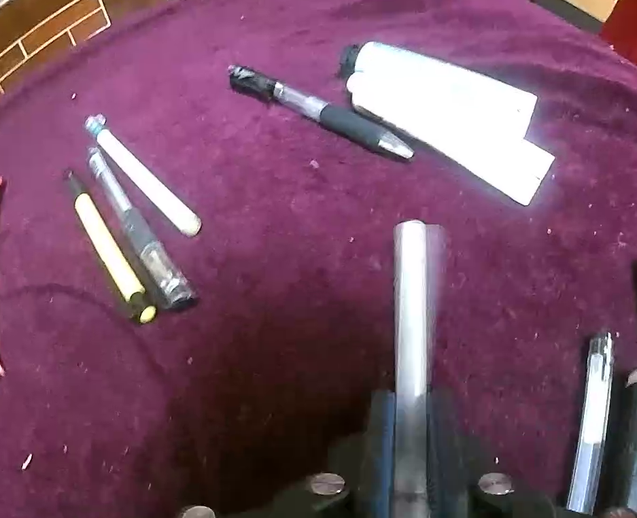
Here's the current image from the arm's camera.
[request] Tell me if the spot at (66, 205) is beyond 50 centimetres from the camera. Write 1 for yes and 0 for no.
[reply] 0
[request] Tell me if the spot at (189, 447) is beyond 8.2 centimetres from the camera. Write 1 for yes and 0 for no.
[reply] 1
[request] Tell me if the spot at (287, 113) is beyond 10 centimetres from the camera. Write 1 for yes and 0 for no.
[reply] 1
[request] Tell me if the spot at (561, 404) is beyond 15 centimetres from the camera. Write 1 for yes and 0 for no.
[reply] 0
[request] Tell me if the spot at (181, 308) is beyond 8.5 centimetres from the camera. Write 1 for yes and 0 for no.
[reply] 1
